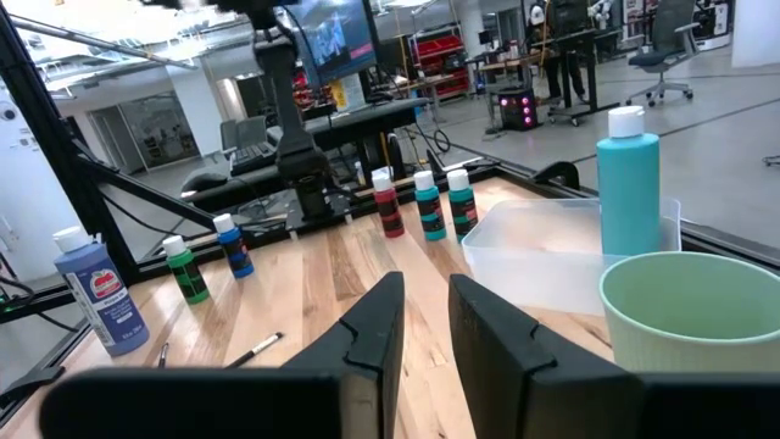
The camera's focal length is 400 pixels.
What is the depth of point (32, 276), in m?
3.27
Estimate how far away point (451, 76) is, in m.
4.83
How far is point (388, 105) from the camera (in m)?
1.30
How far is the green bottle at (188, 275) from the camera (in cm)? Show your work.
Real span ≈ 10.0 cm
Edge pixels: (170, 238), (201, 300)
Span in the image = √((201 − 170)² + (300 − 238)²) = 69 px
Distance = focal length × real span / span in the image = 400 × 10.0 / 69 = 58.0 cm
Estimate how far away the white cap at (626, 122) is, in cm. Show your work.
Real span ≈ 2.4 cm
Edge pixels: (626, 106), (626, 137)
Span in the image = 137 − 106 = 31 px
Distance = focal length × real span / span in the image = 400 × 2.4 / 31 = 31.0 cm
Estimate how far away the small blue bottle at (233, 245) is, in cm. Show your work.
Real span ≈ 10.0 cm
Edge pixels: (221, 216), (246, 274)
Span in the image = √((246 − 221)² + (274 − 216)²) = 63 px
Distance = focal length × real span / span in the image = 400 × 10.0 / 63 = 63.5 cm
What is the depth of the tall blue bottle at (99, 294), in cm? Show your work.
Real span ≈ 16.6 cm
Edge pixels: (66, 229), (129, 352)
Span in the image = √((129 − 66)² + (352 − 229)²) = 138 px
Distance = focal length × real span / span in the image = 400 × 16.6 / 138 = 48.1 cm
